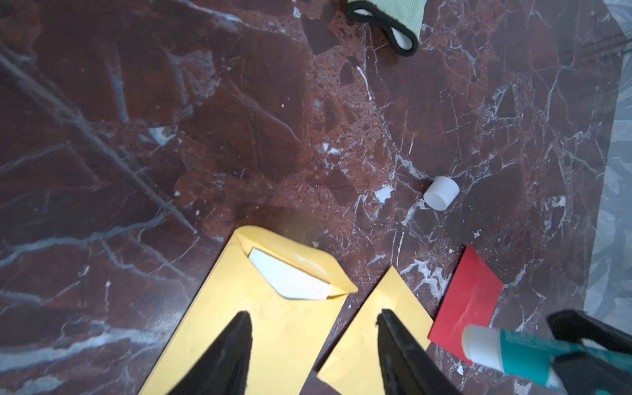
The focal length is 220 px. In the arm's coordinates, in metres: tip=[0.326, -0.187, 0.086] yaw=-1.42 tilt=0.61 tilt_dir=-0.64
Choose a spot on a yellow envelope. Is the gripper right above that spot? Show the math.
Yellow envelope: at (293, 325)
Going straight down, the gripper lands at: (269, 265)
Gap right in the picture ≈ 0.018 m
Gap up in the picture ≈ -0.048 m
Picture right, in the arm's axes = (cos(yaw), sin(yaw)) = (cos(-1.42), sin(-1.42)) = (0.150, -0.989)
Picture up, in the arm's axes = (-sin(yaw), cos(yaw)) = (0.989, 0.150)
Move = gap right × picture right + gap up × picture up = 0.018 × (0.150, -0.989) + (-0.048) × (0.989, 0.150) = (-0.045, -0.025) m
Target = tip + move = (0.326, -0.187) + (-0.045, -0.025) = (0.281, -0.212) m
Distance to move = √((-0.045)² + (-0.025)²) = 0.051 m
Lined up (within 0.02 m)? 0.051 ≥ 0.02, so no
